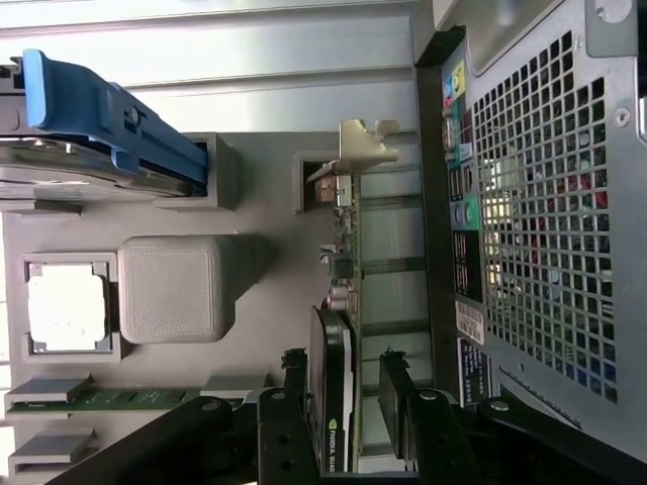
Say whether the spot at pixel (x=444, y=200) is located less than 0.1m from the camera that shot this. No.
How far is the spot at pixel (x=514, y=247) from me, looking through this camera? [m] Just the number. 0.163
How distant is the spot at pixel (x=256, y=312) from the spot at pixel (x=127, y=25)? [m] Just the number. 0.195
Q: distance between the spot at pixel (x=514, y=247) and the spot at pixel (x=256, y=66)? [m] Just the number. 0.183
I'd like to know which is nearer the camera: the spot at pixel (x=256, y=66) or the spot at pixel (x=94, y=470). spot at pixel (x=94, y=470)
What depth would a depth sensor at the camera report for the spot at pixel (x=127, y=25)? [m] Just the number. 0.244
